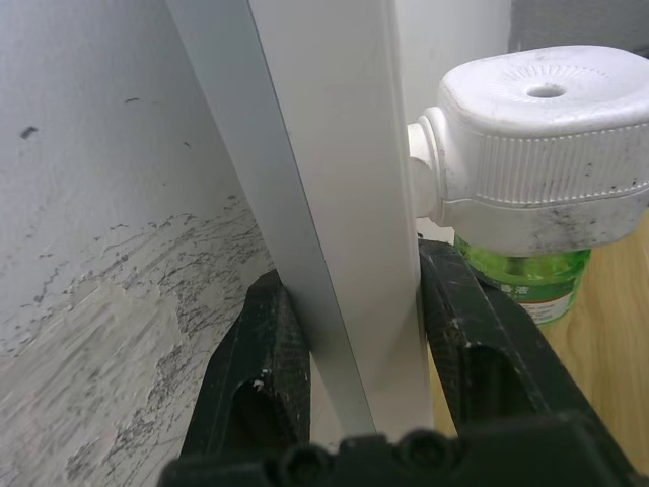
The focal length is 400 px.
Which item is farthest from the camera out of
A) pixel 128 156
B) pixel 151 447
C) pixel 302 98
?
pixel 151 447

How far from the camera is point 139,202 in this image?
3.37 inches

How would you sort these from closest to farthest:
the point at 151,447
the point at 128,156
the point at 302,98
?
the point at 302,98
the point at 128,156
the point at 151,447

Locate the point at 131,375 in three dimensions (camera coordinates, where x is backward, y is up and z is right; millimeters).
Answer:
(-98, -33, -48)

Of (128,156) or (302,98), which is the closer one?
(302,98)

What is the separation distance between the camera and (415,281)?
80 millimetres

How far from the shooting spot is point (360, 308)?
0.263ft

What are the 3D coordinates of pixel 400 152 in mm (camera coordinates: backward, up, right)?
(-66, 15, 12)

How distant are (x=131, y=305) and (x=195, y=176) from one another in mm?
34

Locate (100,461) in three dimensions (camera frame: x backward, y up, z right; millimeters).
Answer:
(-96, -53, -55)

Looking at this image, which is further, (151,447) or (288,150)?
(151,447)

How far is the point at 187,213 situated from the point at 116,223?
0.056 feet

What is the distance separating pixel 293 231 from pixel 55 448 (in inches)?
2.77

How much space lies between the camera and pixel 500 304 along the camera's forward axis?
0.220 ft

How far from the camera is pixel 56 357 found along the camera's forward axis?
0.262ft

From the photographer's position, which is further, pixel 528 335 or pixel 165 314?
pixel 165 314

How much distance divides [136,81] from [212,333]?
7.2 centimetres

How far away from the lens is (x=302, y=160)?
0.212ft

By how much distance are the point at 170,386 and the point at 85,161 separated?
0.066 meters

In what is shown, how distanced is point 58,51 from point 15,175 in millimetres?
22

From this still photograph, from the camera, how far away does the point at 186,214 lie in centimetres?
9.6

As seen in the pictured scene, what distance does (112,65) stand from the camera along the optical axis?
7.3 centimetres

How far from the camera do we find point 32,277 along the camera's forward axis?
0.072 metres
